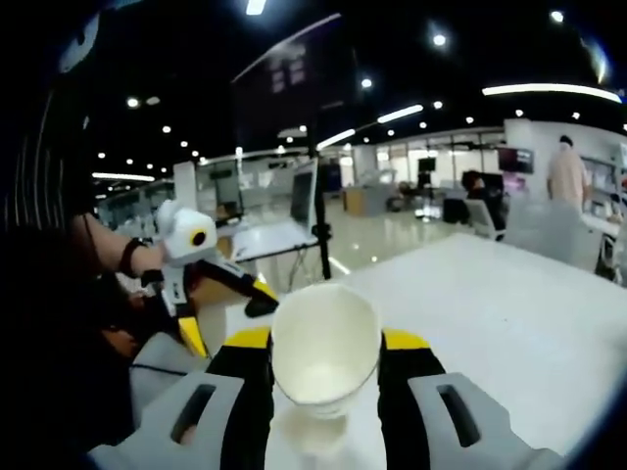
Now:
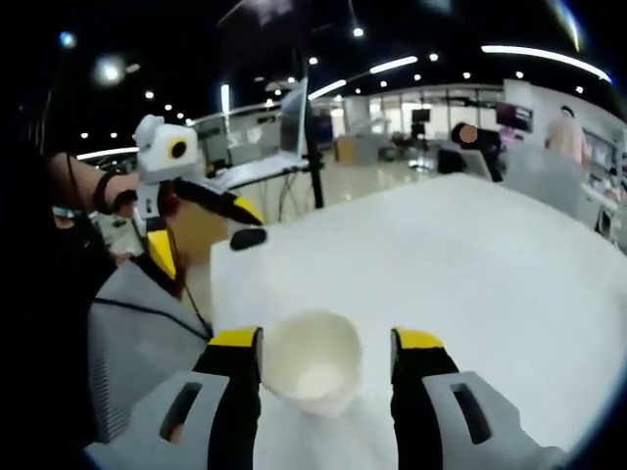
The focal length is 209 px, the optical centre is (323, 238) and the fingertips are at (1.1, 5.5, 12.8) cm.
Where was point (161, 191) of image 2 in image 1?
[185, 274]
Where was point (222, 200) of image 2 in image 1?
[243, 282]
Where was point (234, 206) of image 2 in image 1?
[253, 288]
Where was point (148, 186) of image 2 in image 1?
[173, 269]
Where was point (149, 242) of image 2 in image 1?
[179, 326]
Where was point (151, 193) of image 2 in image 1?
[177, 276]
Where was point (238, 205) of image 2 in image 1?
[257, 287]
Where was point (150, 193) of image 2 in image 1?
[176, 276]
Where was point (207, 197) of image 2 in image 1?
[228, 277]
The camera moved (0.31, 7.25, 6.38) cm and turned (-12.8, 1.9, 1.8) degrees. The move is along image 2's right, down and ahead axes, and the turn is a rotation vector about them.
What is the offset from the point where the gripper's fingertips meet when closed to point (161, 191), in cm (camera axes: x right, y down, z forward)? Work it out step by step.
Match in image 1: (185, 274)
Lens distortion: too large to triangulate
Depth by eye ≈ 19.2 cm
Right of the camera ≈ -19.8 cm
Down from the camera ≈ -5.7 cm
Offset = (right, down, depth) - fingertips = (-19.8, -5.7, 19.2) - (1.1, 5.5, 12.8) = (-20.9, -11.2, 6.4) cm
Between the fingers? no
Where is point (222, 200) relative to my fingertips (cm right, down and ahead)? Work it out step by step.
Match in image 1: (243, 282)
Lens distortion: too large to triangulate
Depth by eye ≈ 24.2 cm
Right of the camera ≈ -12.9 cm
Down from the camera ≈ -4.9 cm
Offset = (right, down, depth) - fingertips = (-12.9, -4.9, 24.2) - (1.1, 5.5, 12.8) = (-14.0, -10.4, 11.4) cm
Between the fingers? no
